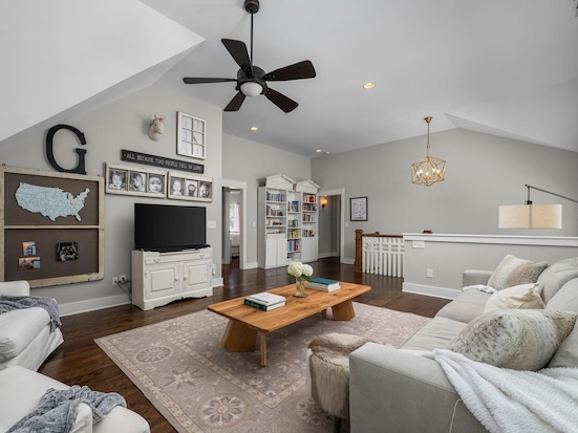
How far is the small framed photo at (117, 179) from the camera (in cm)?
355.5
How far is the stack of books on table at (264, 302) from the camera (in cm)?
230.9
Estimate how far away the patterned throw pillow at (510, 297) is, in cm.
167.7
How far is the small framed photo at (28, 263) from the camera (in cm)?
295.5
